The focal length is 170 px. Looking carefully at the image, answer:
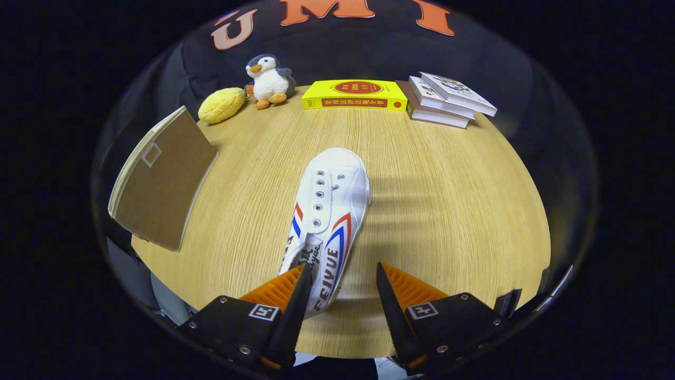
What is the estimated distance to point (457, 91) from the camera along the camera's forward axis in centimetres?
27.6

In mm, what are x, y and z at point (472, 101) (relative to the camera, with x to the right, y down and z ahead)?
(302, -257, 254)

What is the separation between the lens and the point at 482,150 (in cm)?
28.0

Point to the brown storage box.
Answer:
[161,180]

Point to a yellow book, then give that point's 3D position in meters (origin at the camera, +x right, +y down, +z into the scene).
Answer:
[354, 95], at (0.027, -0.274, 0.342)

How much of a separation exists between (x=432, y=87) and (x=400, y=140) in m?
0.251

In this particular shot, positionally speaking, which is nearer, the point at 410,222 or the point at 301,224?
the point at 301,224

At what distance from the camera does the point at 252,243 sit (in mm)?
207

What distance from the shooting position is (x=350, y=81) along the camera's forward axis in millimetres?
415

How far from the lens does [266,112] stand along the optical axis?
40.8cm

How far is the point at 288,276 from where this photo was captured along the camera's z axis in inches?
4.75

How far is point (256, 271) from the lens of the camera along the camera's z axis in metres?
0.185

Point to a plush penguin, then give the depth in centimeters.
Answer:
(269,78), 35.3 centimeters

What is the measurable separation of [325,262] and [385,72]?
0.710m

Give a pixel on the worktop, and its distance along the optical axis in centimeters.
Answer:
[448,211], 21.0 centimeters

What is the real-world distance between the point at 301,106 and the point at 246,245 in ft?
1.330

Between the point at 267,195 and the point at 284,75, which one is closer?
the point at 267,195

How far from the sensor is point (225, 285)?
0.171m

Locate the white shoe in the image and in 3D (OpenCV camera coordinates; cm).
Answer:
[329,211], at (-1.4, 1.7, 17.3)

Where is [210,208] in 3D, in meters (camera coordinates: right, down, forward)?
(-0.233, 0.024, 0.239)

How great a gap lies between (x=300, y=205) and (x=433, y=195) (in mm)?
181

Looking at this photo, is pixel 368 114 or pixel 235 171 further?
pixel 368 114
